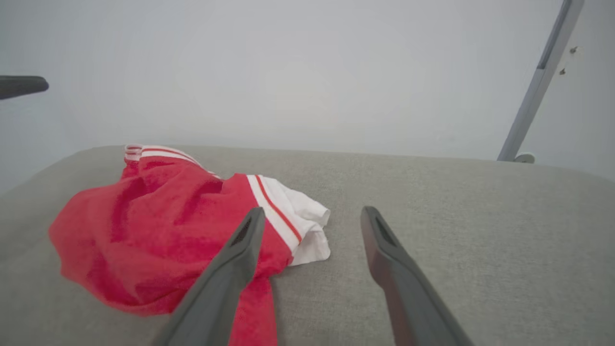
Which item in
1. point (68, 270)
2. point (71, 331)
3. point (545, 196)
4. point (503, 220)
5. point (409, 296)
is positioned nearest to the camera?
point (409, 296)

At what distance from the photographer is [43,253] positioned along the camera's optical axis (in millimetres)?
274

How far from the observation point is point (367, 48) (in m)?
0.444

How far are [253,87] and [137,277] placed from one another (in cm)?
47.8

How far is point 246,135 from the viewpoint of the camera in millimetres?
614

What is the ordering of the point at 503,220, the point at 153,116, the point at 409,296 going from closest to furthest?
the point at 409,296 < the point at 503,220 < the point at 153,116

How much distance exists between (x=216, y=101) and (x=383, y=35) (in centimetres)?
39.2

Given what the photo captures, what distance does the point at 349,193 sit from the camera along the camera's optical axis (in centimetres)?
30.6

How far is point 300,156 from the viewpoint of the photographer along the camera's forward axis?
0.405 meters

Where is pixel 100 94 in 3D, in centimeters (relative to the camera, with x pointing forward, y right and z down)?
(62.8, -57.1, -26.7)

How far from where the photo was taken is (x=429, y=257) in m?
0.224

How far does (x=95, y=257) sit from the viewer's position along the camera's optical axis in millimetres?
174

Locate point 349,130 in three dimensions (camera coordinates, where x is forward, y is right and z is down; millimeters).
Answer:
(550, 95, -143)

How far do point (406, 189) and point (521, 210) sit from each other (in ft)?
0.418

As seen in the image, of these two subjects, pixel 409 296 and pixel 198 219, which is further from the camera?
pixel 198 219

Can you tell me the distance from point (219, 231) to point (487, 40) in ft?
1.723

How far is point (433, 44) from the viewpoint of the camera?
0.418 metres

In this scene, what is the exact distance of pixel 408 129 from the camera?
0.521m

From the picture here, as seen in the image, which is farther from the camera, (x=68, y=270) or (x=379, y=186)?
(x=379, y=186)

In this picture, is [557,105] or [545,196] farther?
[557,105]

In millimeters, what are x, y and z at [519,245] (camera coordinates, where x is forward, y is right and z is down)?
(228, 209, 53)

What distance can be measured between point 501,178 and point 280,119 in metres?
0.443

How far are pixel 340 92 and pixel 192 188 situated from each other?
390 mm
